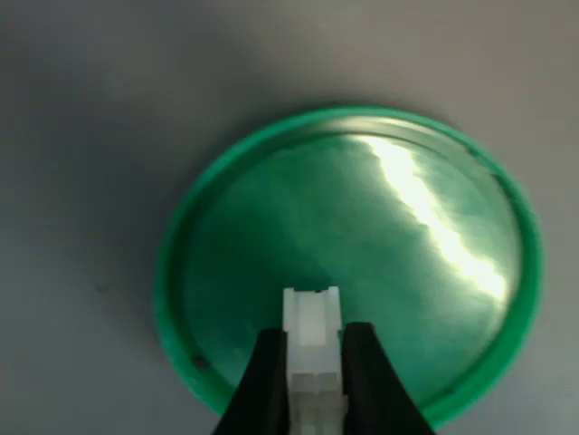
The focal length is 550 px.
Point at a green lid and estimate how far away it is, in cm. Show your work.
Position in the image: (227, 226)
Opposite edges: (160, 253), (540, 275)
Apparent size = √((540 − 160)² + (275 − 253)²) = 381 px
Physical size ≈ 8.8 cm
Depth = focal length × physical size ÷ apparent size = 550 × 8.8 ÷ 381 = 12.7 cm
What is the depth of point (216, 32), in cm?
10.7
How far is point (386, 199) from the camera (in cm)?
12.3
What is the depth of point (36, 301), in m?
0.126
